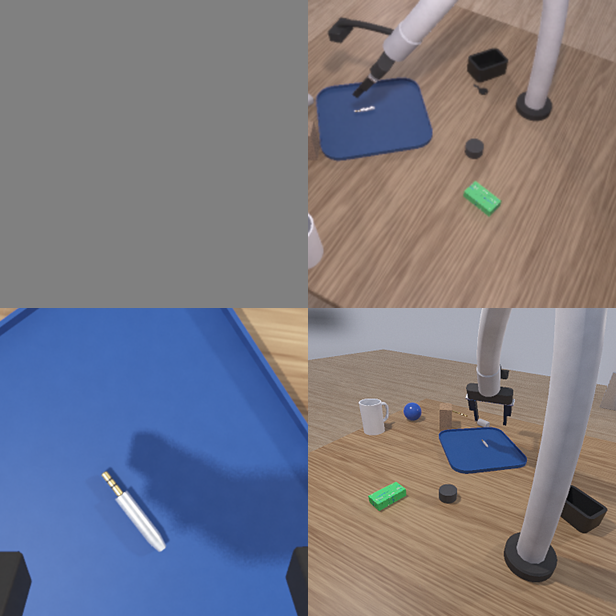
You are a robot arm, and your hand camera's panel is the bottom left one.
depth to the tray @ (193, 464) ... 20.1 centimetres
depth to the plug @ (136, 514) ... 19.4 centimetres
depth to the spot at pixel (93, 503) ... 20.1 centimetres
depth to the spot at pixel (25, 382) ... 19.8 centimetres
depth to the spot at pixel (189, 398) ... 19.9 centimetres
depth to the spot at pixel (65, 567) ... 20.3 centimetres
